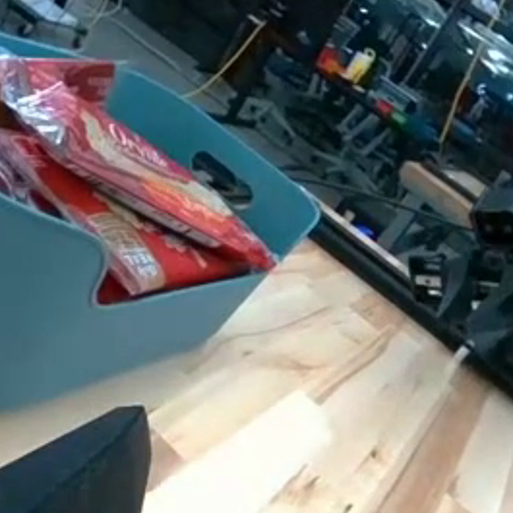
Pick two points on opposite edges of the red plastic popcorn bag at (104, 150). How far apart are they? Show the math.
Physical size ≈ 19.3 cm
Edges: (2, 82), (274, 263)
Apparent size = √((274 - 2)² + (263 - 82)²) = 327 px
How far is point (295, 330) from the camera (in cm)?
61.2
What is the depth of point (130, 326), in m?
0.337
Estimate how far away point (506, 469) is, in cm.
59.8
